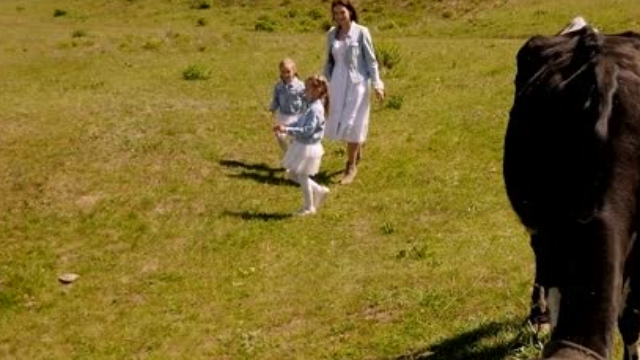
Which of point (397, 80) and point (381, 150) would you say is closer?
point (381, 150)

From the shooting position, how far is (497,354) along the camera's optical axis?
7097mm

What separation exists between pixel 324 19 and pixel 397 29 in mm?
5219

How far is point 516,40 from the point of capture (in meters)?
24.0

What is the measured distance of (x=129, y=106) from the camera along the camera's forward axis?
1831 centimetres

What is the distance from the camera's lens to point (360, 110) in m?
13.3

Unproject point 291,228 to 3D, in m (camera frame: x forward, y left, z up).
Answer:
(11.60, 0.39, -0.70)

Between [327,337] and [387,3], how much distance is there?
29.5m

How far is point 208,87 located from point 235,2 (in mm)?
21664

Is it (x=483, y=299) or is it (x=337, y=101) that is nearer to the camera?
(x=483, y=299)

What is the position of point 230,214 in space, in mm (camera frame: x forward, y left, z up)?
(12315, 1323, -529)

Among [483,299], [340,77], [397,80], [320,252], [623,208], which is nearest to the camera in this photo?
[623,208]

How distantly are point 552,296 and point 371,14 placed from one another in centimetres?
3043

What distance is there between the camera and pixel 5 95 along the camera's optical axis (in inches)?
814

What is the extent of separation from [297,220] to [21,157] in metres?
5.97

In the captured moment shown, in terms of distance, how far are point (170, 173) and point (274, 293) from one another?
198 inches

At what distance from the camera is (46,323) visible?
9709 millimetres

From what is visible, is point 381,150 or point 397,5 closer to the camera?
point 381,150

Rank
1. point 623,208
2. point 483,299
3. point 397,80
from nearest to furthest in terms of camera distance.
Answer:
point 623,208 < point 483,299 < point 397,80

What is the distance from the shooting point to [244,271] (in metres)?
10.4

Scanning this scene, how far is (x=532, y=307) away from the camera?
24.3 feet

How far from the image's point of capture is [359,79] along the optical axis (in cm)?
1332

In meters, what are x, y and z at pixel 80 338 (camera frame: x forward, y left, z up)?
(9.23, 2.62, -1.77)
